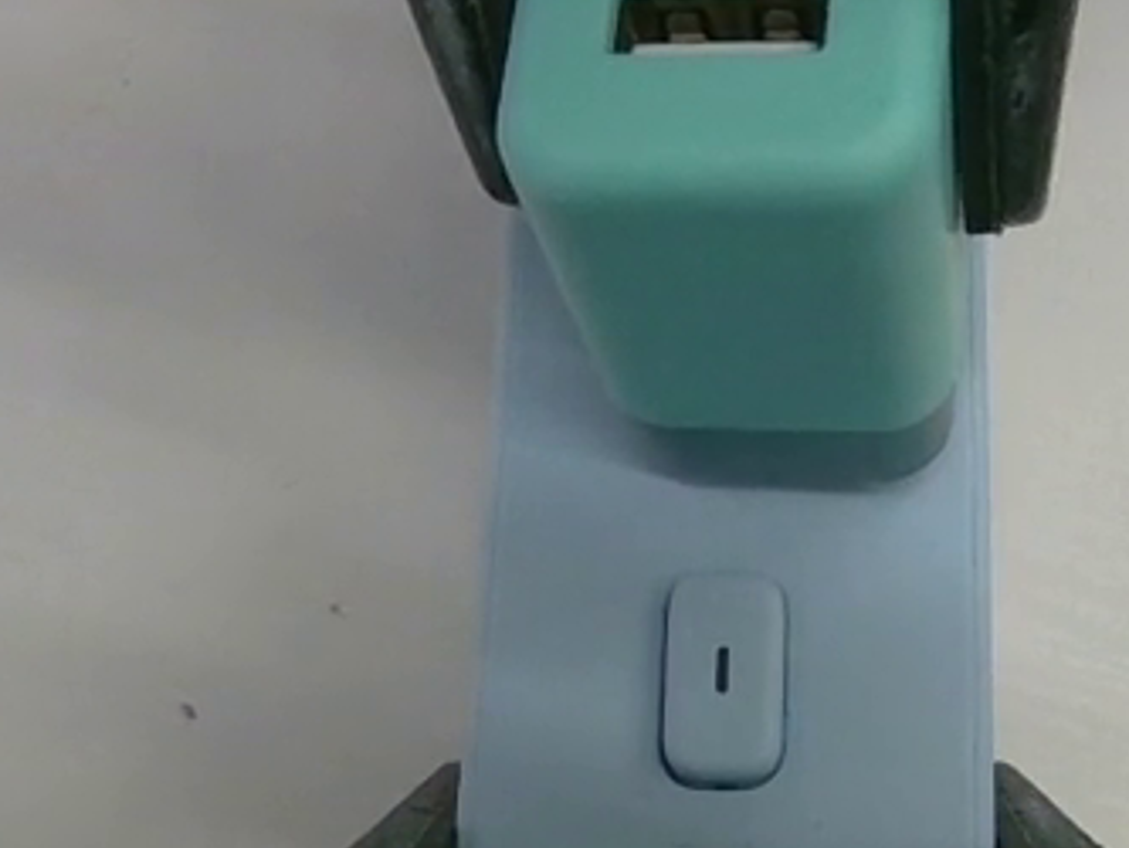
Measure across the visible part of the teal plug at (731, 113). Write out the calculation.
True size ≈ 2.5 cm
Endpoints: (500, 113), (951, 113)
Apparent size = 951 - 500 = 451 px
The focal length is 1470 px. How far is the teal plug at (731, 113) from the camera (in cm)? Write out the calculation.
Depth = focal length * true size / apparent size = 1470 * 2.5 / 451 = 8.1 cm
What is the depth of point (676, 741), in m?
0.118
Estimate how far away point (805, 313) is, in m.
0.094
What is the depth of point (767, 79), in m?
0.081
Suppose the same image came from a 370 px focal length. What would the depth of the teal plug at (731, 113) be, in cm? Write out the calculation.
Depth = focal length * true size / apparent size = 370 * 2.5 / 451 = 2.1 cm
